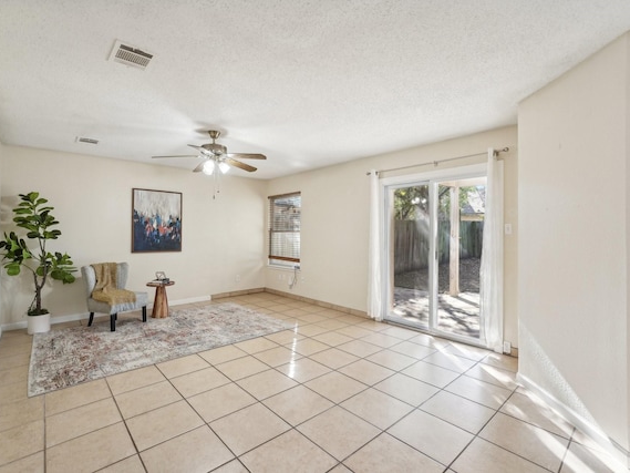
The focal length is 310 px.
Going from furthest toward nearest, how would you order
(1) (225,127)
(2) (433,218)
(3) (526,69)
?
(2) (433,218) → (1) (225,127) → (3) (526,69)

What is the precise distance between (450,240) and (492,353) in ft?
4.75

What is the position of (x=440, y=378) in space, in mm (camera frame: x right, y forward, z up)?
(1214, 3012, -1377)

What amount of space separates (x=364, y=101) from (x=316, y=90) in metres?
0.52

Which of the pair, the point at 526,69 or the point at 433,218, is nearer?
the point at 526,69

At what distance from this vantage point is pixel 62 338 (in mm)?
3945

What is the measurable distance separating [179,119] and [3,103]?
1604 millimetres

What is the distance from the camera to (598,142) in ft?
6.94

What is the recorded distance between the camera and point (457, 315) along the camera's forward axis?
4.30 metres

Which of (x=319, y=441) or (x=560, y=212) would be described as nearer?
(x=319, y=441)

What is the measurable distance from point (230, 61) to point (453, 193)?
3.22 metres

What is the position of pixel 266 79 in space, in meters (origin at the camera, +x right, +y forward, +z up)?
(-0.40, 2.52, 1.29)

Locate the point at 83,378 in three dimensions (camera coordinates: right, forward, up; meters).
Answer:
(-2.18, 2.88, -1.33)

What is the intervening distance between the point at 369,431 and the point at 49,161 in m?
5.61

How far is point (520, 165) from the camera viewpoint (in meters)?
2.94

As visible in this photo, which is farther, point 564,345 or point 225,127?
point 225,127

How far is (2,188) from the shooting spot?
424cm

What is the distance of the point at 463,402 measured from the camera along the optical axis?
2.58m

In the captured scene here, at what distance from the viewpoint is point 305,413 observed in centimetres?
237

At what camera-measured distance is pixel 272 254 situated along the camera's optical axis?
7230 millimetres

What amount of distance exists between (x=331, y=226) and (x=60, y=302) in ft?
14.8

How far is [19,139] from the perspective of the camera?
13.4 ft

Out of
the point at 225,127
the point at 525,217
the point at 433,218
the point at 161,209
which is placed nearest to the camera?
the point at 525,217
